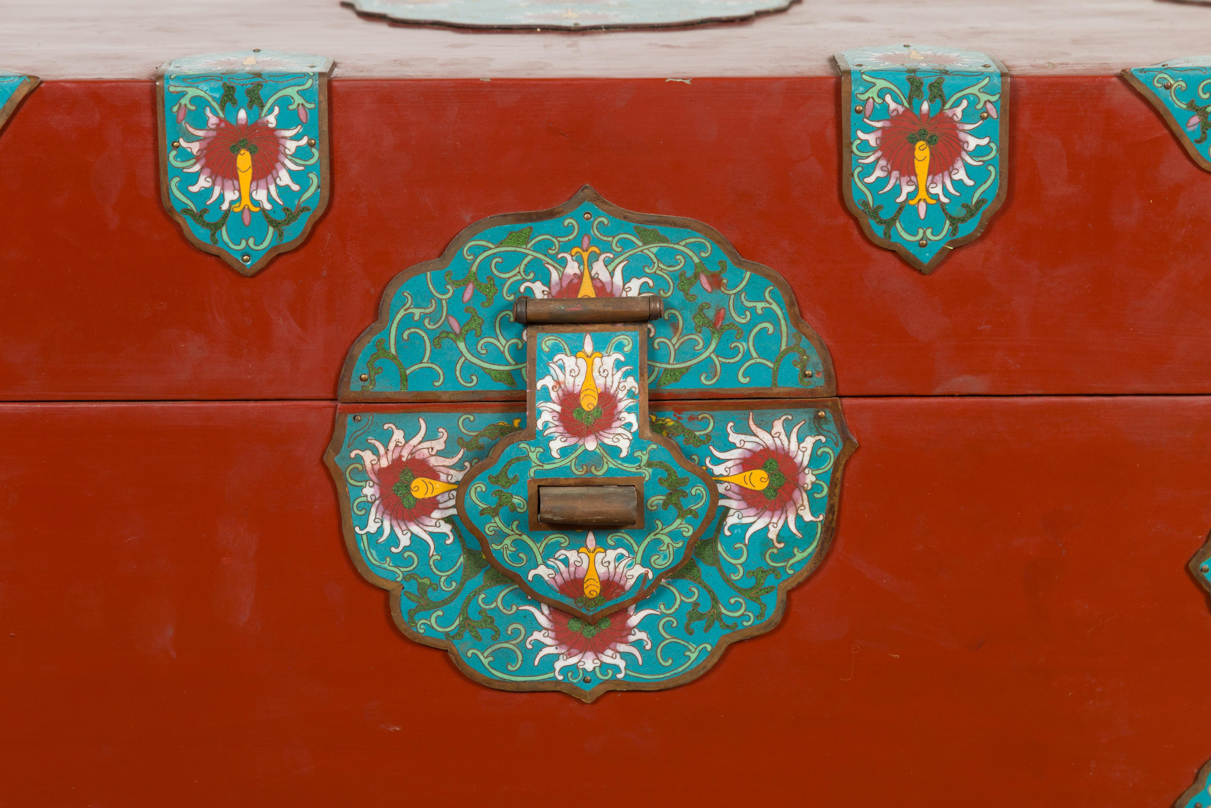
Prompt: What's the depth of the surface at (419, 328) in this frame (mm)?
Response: 706 mm

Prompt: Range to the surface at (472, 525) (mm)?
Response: 710 mm

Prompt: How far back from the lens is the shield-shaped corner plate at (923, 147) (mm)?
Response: 698 mm

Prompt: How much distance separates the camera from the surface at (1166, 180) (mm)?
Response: 702 mm

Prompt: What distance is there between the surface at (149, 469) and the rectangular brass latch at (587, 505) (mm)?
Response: 213 mm

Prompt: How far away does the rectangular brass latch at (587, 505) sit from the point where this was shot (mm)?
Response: 696 mm

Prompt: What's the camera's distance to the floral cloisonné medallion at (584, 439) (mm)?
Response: 706 mm

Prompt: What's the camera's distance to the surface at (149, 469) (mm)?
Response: 713 mm

